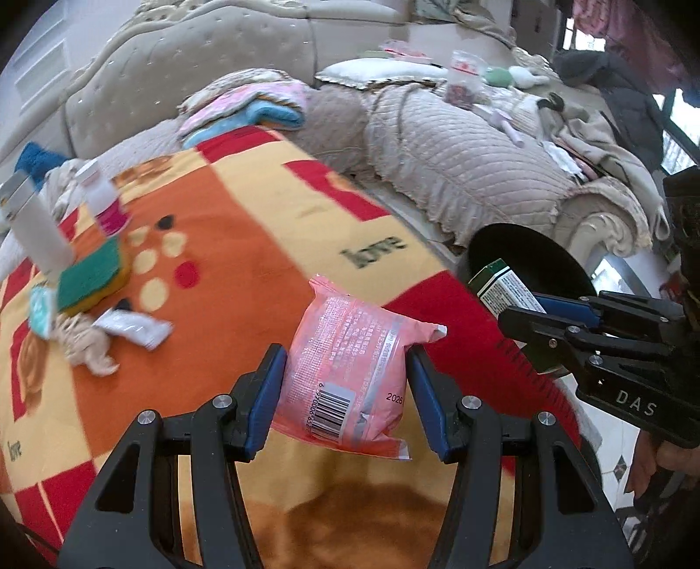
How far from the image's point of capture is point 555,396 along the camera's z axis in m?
0.151

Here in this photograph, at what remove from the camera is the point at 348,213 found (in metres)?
0.262

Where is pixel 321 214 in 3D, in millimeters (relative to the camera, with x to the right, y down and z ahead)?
(-24, -70, 259)

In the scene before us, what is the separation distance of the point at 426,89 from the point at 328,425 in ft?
4.791

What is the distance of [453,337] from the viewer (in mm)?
184

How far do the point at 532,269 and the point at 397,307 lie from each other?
0.865 feet

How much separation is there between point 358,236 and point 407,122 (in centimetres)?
88.3

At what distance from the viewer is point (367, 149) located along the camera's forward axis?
3.494 ft

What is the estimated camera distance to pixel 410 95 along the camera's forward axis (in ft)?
3.007

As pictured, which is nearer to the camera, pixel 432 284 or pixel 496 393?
pixel 496 393

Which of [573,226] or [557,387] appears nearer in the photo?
[557,387]

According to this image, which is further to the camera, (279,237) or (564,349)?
(279,237)

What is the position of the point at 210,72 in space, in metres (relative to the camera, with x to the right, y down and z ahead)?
(-0.682, -1.075, 0.904)

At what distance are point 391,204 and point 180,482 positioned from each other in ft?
3.693

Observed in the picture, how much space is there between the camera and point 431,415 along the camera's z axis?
7.9cm

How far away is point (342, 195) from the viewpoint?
0.283 m

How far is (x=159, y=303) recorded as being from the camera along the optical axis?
197 mm

